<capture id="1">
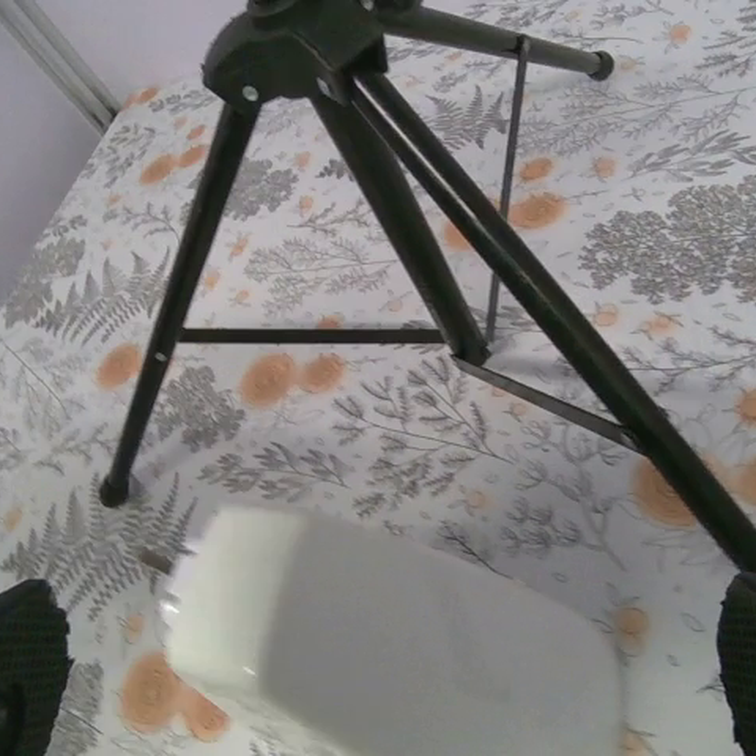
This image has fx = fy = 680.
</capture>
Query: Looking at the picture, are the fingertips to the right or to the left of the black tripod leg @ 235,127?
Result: Right
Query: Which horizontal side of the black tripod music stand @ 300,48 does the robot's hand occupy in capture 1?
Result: Right
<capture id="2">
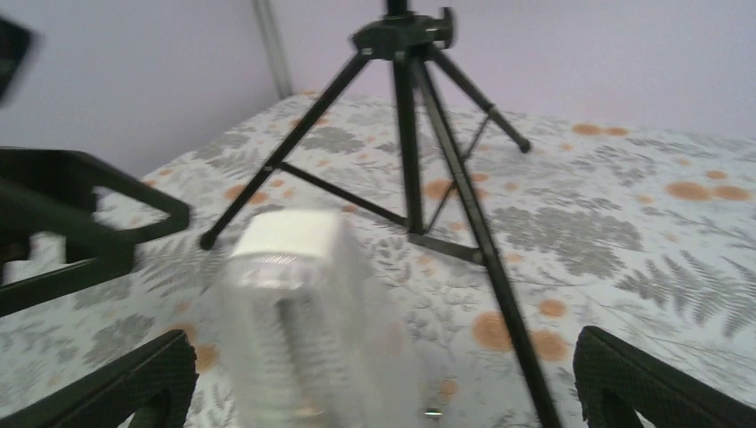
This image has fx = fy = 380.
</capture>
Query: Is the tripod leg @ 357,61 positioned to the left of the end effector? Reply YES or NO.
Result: YES
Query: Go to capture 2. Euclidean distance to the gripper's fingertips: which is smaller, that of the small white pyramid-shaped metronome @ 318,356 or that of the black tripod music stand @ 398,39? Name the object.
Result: The small white pyramid-shaped metronome
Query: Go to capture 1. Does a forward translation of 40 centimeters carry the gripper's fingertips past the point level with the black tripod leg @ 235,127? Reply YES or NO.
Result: YES
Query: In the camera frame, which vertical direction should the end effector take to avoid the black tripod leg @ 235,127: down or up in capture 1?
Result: Down
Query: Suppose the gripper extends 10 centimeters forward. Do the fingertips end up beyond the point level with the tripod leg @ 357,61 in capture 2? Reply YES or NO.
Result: NO
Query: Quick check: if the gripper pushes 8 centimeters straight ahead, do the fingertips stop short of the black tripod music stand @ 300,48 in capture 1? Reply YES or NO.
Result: YES
